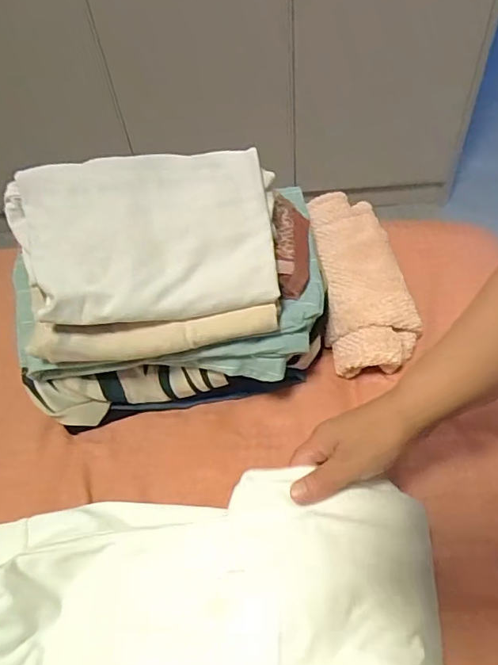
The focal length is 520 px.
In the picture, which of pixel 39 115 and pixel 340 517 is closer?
pixel 340 517

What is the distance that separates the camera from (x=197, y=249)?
1.614 feet

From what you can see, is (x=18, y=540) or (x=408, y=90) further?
(x=408, y=90)

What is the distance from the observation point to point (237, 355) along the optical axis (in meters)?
0.513

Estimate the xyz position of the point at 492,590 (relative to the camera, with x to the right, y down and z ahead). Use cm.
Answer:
(21.6, 22.8, 45.4)

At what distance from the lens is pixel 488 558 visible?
47.0cm

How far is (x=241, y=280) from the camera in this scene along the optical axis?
48.0 cm

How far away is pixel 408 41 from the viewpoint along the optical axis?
1.059 meters

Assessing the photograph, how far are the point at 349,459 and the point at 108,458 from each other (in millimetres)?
283

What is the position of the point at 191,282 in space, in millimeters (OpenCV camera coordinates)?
(-53, -46, 482)

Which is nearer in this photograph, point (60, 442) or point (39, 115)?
point (60, 442)

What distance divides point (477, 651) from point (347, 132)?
1152mm

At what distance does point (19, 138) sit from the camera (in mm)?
1357

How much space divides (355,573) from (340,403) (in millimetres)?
225

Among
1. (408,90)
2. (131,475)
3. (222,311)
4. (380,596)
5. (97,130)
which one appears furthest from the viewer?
(97,130)

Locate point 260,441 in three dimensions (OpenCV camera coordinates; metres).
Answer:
(0.013, 0.119, 0.567)

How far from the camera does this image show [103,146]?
139.8 centimetres

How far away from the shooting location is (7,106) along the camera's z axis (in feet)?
4.088

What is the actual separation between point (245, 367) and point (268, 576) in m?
0.207

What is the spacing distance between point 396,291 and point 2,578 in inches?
18.64

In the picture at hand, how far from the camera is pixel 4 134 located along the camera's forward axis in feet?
4.399

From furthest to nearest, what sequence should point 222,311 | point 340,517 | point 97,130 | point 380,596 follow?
point 97,130, point 222,311, point 340,517, point 380,596

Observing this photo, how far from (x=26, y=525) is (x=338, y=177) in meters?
1.243
